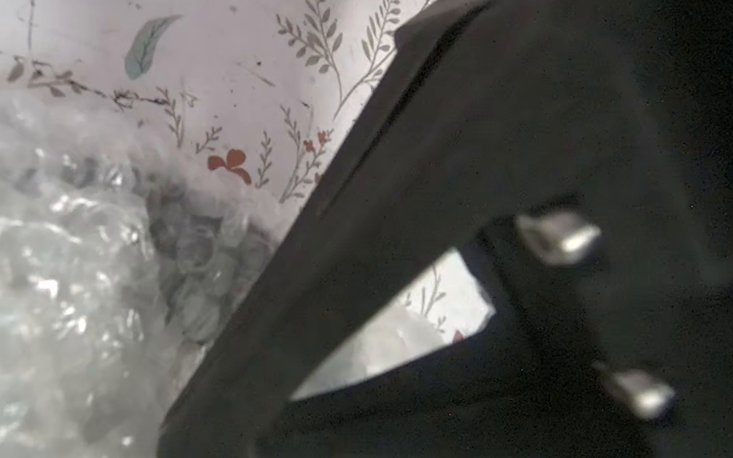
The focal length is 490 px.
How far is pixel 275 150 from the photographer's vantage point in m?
0.135

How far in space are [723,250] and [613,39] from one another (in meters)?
0.021

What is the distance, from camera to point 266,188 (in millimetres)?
131

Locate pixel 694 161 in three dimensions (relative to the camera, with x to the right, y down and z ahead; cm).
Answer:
(2.8, -0.6, 5.4)

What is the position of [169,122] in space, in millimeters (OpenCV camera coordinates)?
(-49, -25, 114)

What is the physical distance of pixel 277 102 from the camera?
0.453ft

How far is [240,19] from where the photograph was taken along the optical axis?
0.134 m

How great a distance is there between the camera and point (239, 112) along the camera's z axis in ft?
0.422

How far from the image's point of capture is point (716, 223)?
55 mm

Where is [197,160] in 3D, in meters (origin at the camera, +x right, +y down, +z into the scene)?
(-0.043, -0.016, 0.118)

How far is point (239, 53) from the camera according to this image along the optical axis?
0.432 ft

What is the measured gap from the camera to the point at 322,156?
0.147 meters

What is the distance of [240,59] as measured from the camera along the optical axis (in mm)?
131
